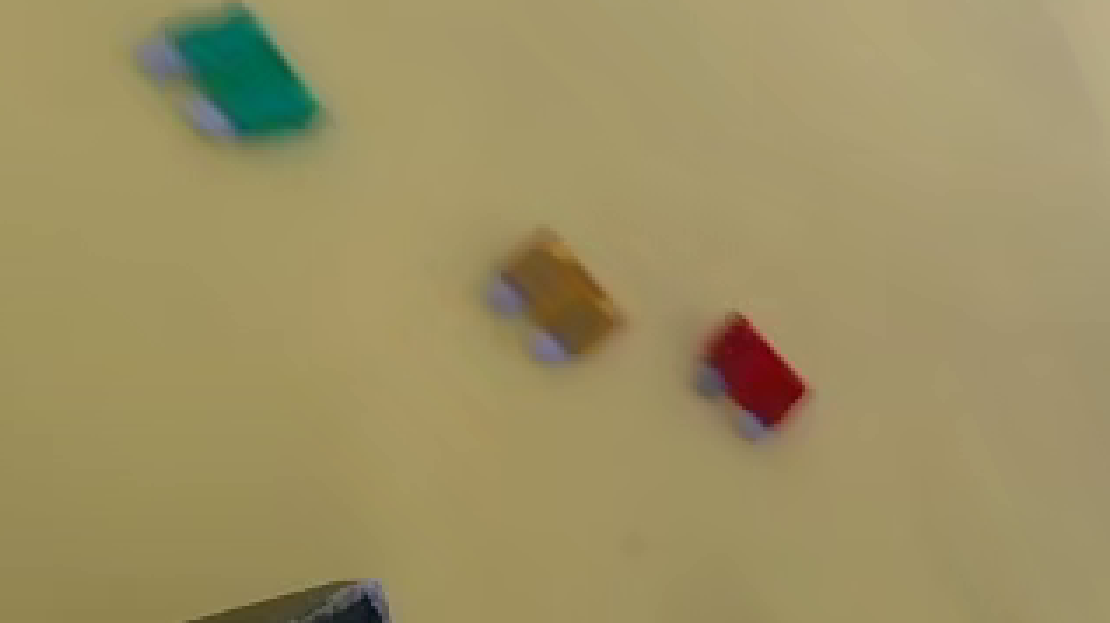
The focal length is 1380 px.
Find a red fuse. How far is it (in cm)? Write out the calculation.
Pixel: (751, 369)
Endpoints: (709, 340), (786, 417)
Size in the image = √((786 - 709)² + (417 - 340)²) = 109 px
True size ≈ 1.8 cm
Distance from the camera = focal length · true size / size in the image = 1380 · 1.8 / 109 = 22.8 cm
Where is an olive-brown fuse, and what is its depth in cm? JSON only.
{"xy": [555, 295], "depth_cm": 20.6}
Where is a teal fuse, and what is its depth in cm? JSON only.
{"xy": [239, 71], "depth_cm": 18.9}
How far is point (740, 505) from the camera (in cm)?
21.6
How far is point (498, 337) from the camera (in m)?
0.20
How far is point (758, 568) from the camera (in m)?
0.21
